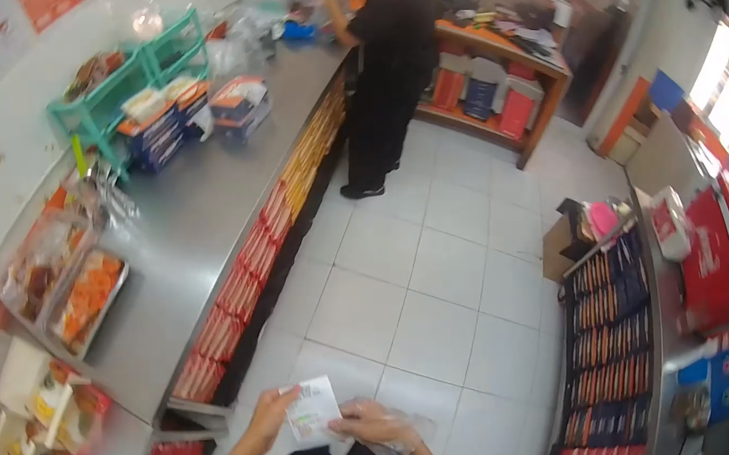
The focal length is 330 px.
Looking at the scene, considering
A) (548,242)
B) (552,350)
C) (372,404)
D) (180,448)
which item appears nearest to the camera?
(372,404)

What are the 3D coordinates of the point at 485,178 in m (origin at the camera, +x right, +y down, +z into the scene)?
(0.807, -0.332, 2.082)

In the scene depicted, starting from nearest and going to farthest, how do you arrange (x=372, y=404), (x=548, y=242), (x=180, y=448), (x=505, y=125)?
(x=372, y=404) → (x=180, y=448) → (x=548, y=242) → (x=505, y=125)

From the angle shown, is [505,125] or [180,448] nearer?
[180,448]

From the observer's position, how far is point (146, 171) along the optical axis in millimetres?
853

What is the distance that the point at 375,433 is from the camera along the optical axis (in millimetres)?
407

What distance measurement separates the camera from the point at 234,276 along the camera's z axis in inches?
42.12

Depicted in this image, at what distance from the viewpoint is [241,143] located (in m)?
1.011

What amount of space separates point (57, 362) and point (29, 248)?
41.2 centimetres

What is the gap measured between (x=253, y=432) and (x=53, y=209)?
0.978 m

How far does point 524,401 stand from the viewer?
4.320ft

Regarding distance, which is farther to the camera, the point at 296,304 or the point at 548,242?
the point at 548,242

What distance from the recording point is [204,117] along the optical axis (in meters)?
0.938

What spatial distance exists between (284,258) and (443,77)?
1.531 m

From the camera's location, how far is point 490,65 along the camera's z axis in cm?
206.1

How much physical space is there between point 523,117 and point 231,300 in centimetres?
222.5

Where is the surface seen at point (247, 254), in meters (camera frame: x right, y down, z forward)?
(-0.416, 0.092, 1.134)

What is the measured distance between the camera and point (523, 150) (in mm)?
2132

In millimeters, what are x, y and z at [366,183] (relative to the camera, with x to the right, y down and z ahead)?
(13, -251, 1876)

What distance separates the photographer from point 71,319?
22.61 inches

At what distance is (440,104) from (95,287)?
215.9 centimetres

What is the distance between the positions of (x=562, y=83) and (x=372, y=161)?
1.342m
